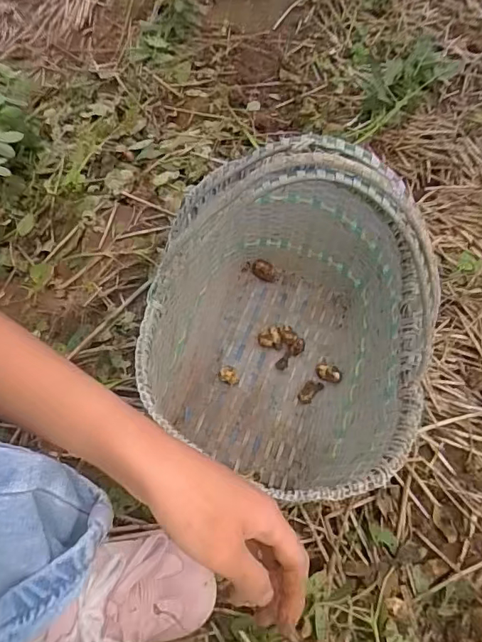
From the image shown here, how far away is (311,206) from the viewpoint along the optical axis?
0.558 m

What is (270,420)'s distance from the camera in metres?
0.550

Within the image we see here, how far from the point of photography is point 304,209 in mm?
566

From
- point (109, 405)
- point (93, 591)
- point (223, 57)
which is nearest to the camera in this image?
point (109, 405)

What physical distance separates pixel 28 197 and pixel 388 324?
2.032 ft

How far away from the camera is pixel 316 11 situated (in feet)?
3.015

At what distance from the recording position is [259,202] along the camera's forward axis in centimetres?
56.5

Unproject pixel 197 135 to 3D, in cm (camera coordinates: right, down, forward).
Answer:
(-7.3, -31.7, 81.9)

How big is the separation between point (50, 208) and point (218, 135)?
0.986ft

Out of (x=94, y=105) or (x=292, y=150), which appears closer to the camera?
(x=292, y=150)

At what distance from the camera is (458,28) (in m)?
0.922

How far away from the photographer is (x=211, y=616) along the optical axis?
1.570 feet

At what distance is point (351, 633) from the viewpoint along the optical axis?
0.475 metres

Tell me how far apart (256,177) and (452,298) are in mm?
405

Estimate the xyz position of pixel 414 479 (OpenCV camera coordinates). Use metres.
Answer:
(0.199, 0.182, 0.551)

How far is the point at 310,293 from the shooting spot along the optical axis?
0.636 m

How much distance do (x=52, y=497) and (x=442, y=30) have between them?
3.429 ft

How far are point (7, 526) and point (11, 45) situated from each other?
1.169 m

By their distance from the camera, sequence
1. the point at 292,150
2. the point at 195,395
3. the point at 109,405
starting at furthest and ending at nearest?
the point at 195,395, the point at 292,150, the point at 109,405

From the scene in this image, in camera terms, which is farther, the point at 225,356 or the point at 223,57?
the point at 223,57

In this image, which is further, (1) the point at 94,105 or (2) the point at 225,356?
(1) the point at 94,105

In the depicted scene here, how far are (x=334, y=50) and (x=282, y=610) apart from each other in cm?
92.3

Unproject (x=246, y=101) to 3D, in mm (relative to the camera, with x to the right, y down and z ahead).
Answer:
(9, -388, 847)
